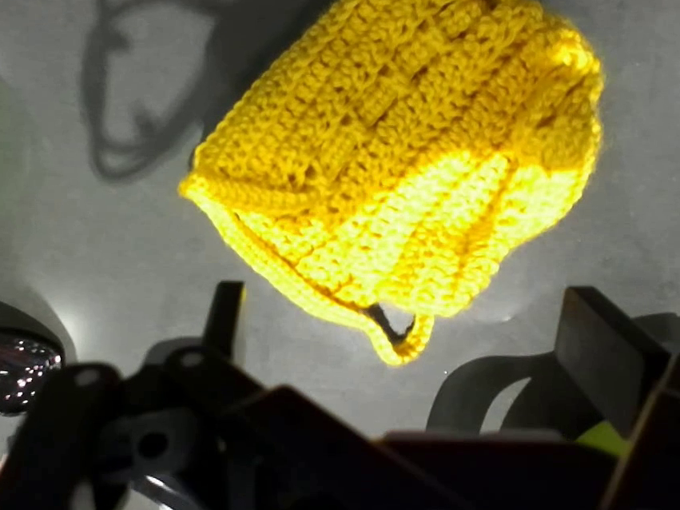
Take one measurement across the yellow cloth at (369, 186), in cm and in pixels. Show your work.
True size ≈ 16.7 cm
Endpoints: (272, 283), (546, 13)
Size in pixels = √((546 − 272)² + (283 − 13)²) = 385 px
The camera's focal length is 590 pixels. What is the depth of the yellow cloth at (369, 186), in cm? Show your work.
Distance from the camera = focal length × true size ÷ size in pixels = 590 × 16.7 ÷ 385 = 25.6 cm
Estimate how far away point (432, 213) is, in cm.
26.6
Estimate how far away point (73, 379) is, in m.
0.10
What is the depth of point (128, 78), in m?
0.32
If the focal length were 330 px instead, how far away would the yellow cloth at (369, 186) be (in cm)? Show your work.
Distance from the camera = focal length × true size ÷ size in pixels = 330 × 16.7 ÷ 385 = 14.3 cm
